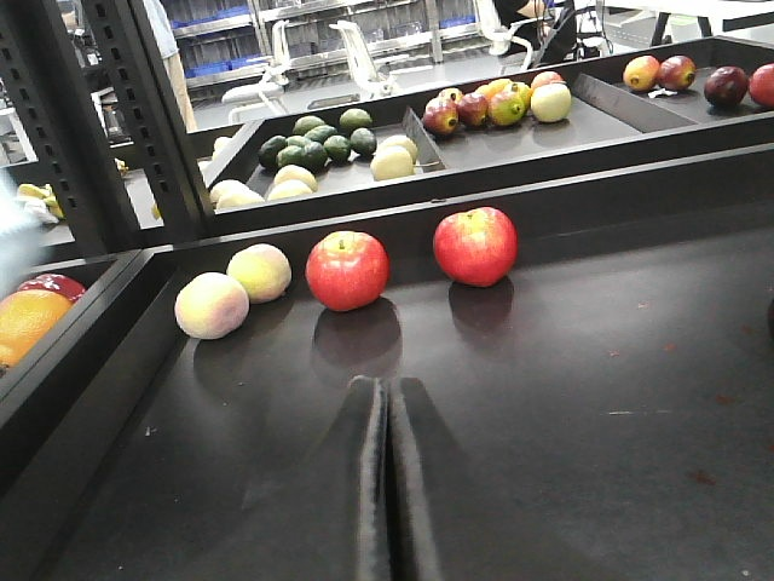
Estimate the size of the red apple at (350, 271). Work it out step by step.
Real span ≈ 9.6 cm
Edge pixels: (306, 271), (388, 271)
Span in pixels = 388 - 306 = 82 px
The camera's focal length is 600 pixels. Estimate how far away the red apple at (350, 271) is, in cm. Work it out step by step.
Distance from the camera = focal length * real span / span in pixels = 600 * 9.6 / 82 = 70.2 cm
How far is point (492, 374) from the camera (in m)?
0.559
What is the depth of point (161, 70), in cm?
80.1
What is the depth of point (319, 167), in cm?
128.6
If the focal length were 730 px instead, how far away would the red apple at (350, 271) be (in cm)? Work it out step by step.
Distance from the camera = focal length * real span / span in pixels = 730 * 9.6 / 82 = 85.5 cm
